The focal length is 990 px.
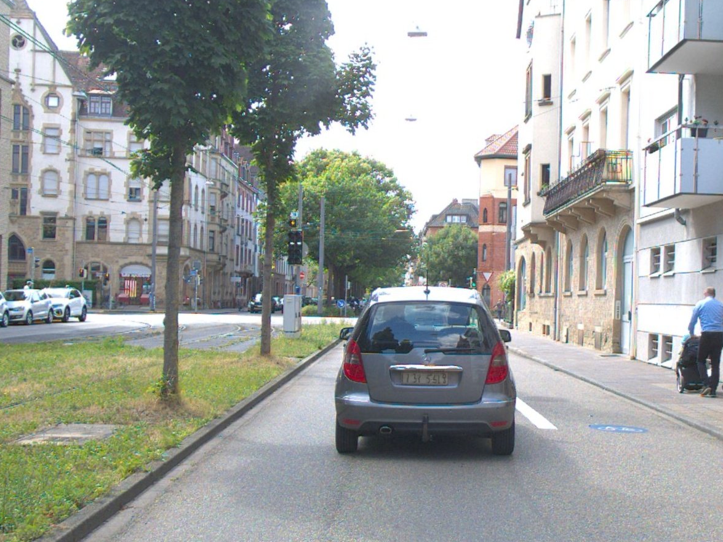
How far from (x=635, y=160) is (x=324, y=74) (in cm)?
1057

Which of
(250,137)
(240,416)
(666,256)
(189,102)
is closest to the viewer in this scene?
(189,102)

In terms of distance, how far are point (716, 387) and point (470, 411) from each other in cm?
879

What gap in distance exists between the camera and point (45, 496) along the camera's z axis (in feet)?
21.2

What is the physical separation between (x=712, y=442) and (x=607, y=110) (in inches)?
856

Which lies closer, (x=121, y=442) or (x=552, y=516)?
(x=552, y=516)

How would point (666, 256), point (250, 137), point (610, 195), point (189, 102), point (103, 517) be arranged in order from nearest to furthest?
1. point (103, 517)
2. point (189, 102)
3. point (250, 137)
4. point (666, 256)
5. point (610, 195)

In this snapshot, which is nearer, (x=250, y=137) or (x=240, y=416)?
(x=240, y=416)

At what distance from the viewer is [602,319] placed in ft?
101

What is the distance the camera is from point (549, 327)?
4182 cm

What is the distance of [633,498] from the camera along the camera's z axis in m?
7.61

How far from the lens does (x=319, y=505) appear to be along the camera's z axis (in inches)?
290

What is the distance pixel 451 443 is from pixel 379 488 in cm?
186

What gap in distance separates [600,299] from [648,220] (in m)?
6.33

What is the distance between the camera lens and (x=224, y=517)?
6919 millimetres

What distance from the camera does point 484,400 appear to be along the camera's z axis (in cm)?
900

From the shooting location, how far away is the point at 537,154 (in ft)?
134

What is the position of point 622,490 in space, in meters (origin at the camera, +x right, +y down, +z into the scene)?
(2.12, 1.70, 7.91)

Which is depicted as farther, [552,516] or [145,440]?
[145,440]

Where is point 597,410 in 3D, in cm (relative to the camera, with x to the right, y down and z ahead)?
(336, 190, 1395)

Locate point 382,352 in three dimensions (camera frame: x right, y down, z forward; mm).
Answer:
(195, 719, 9121)

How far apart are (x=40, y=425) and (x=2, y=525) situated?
4.69 meters

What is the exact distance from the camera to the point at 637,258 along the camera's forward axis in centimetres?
2625
